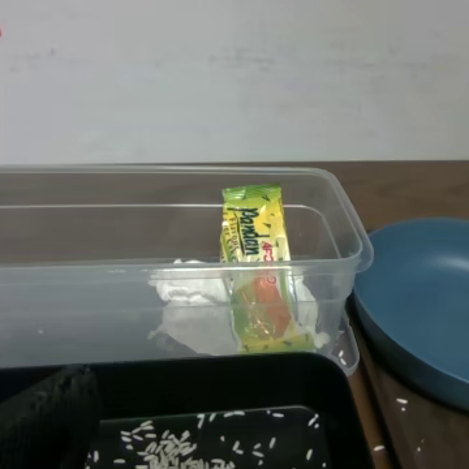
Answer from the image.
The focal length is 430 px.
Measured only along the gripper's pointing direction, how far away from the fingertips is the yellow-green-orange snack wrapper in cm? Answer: approximately 21.0 cm
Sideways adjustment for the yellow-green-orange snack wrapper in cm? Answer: left: 2.3 cm
